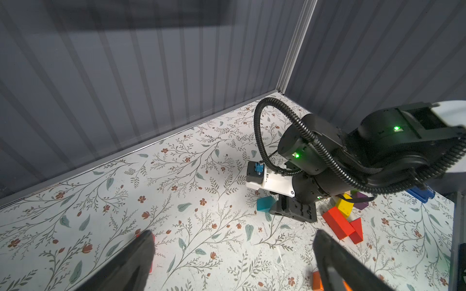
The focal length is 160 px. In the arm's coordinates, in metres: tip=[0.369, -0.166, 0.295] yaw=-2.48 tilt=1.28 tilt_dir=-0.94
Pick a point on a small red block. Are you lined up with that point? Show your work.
Small red block: at (334, 217)
Going straight down, the gripper lands: below the image
Error right in the image ≈ 0.270 m
Error up in the image ≈ 0.134 m
Image right, in the arm's axes = (cos(yaw), sin(yaw)) = (cos(-2.48), sin(-2.48)) = (-0.789, -0.614)
Image up, in the arm's axes = (-sin(yaw), cos(yaw)) = (0.614, -0.789)
Move = error right × image right + error up × image up = 0.270 × (-0.789, -0.614) + 0.134 × (0.614, -0.789) = (-0.131, -0.272) m
Target = tip + move = (0.369, -0.166) + (-0.131, -0.272) = (0.238, -0.438) m
Distance to move = √((-0.131)² + (-0.272)²) = 0.302 m
Lined up (within 0.02 m)? 0.302 ≥ 0.02, so no
